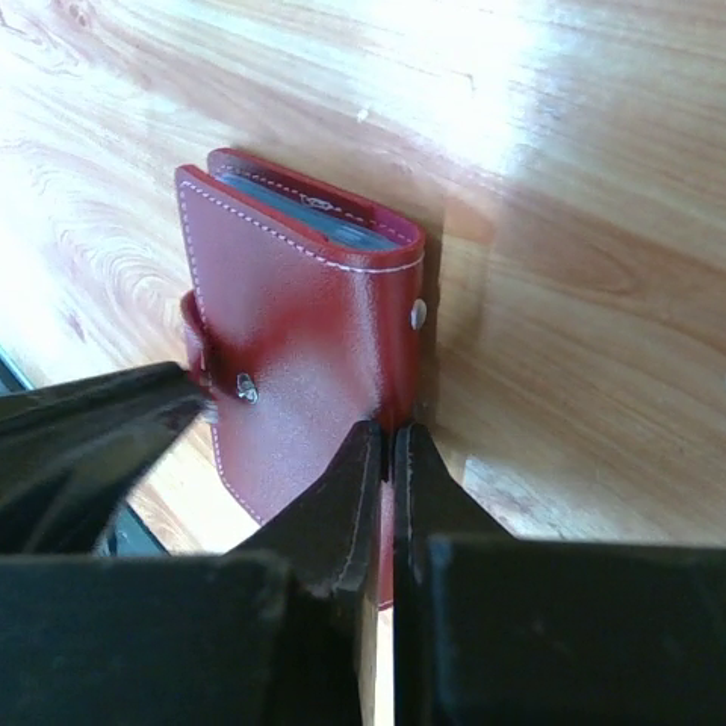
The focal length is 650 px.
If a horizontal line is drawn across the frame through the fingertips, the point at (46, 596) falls below it.
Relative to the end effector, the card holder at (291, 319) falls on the left.
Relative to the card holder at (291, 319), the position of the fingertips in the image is lower.
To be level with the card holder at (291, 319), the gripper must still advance 16 mm.
